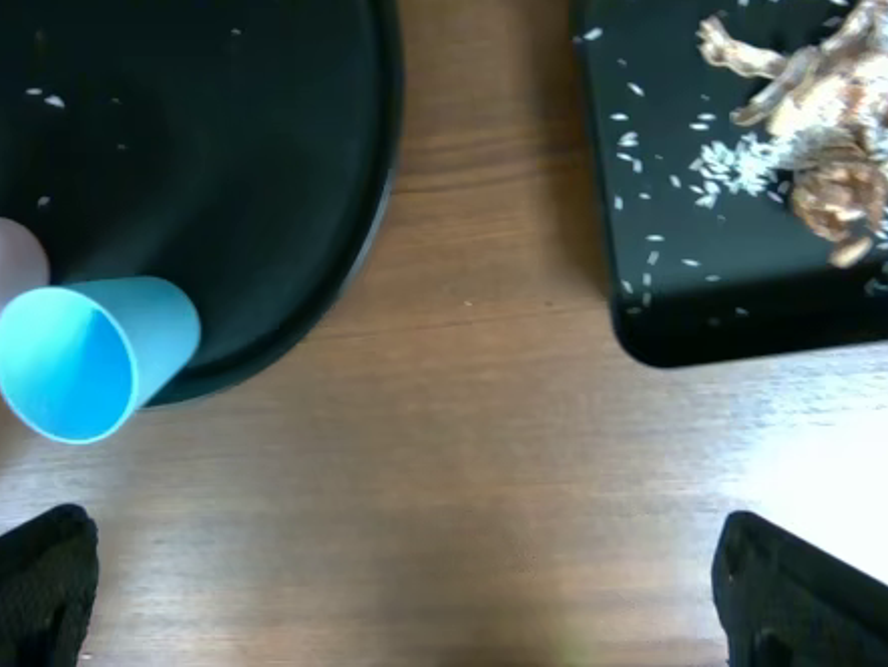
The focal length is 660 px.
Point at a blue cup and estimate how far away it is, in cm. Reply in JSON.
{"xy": [97, 338], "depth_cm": 36.0}
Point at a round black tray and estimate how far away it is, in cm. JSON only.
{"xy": [199, 175], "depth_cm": 35.7}
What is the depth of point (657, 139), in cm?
31.1
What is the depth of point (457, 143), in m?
0.332
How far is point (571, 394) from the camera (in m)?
0.353
